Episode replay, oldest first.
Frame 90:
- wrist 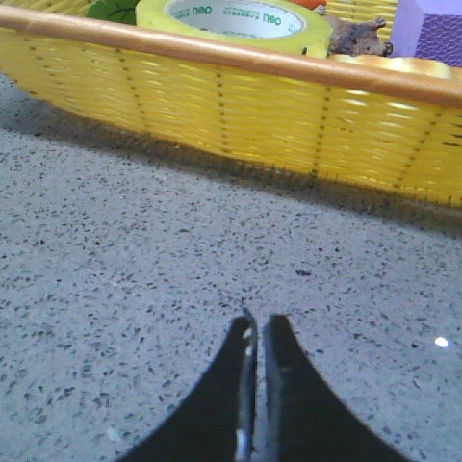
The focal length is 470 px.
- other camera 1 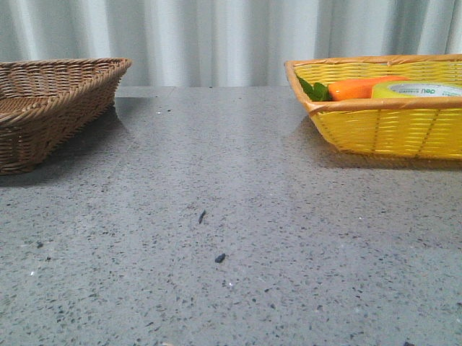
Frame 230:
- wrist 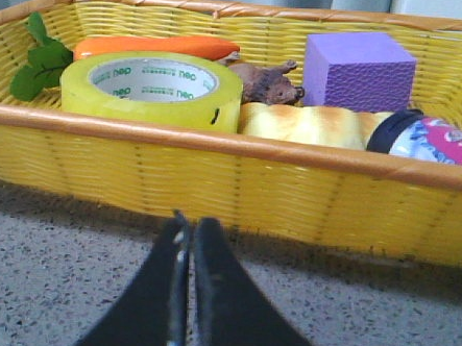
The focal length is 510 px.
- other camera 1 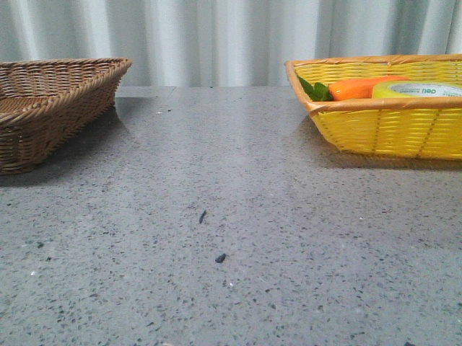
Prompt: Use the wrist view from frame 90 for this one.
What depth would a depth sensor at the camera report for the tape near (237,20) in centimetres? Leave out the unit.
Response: 31.2

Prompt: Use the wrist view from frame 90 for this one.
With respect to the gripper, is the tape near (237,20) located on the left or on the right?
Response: left

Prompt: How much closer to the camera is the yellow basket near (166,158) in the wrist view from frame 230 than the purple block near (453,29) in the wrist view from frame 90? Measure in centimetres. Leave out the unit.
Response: 8.1

